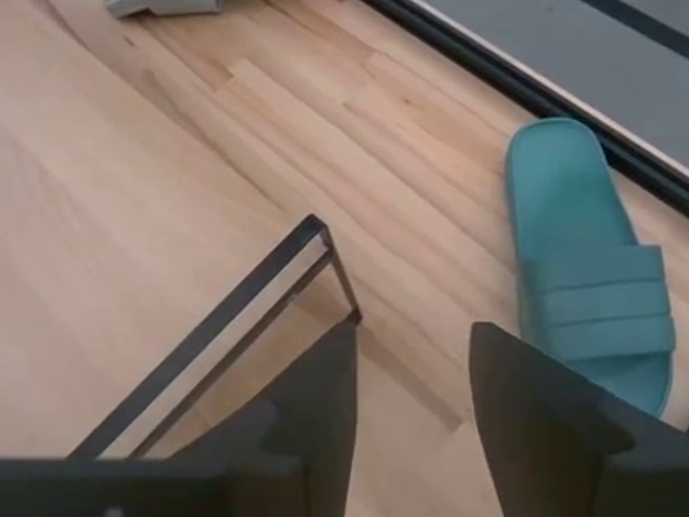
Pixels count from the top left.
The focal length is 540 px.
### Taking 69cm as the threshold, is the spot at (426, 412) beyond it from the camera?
No

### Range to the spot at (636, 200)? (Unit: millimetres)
Roughly 445mm

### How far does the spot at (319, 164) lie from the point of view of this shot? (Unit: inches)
Roughly 19.7in

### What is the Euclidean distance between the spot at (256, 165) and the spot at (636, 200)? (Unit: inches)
Roughly 13.3in

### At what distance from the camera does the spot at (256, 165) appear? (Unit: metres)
Roughly 0.509m

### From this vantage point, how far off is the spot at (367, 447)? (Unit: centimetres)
Roughly 40.2cm

